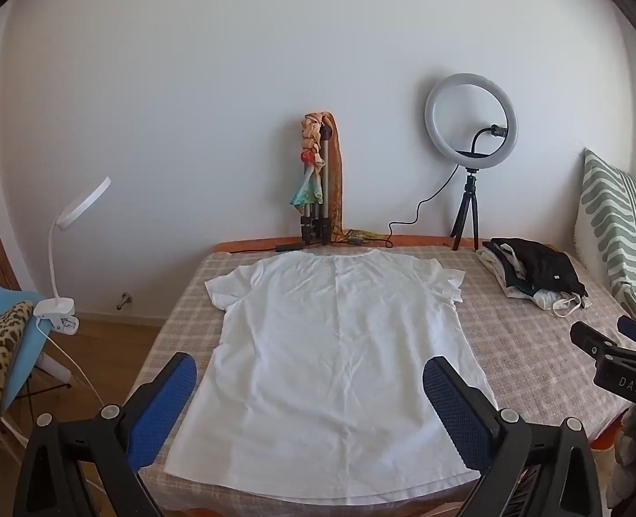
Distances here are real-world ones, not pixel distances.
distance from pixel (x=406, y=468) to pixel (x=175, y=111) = 86.8 centimeters
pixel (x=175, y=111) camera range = 58.4 centimeters
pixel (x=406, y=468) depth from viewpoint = 22.2 centimeters
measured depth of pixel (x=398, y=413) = 28.7 centimeters
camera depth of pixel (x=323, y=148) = 60.6 centimeters
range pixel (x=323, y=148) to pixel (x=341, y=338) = 43.0 centimeters
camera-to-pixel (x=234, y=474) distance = 22.0 centimeters
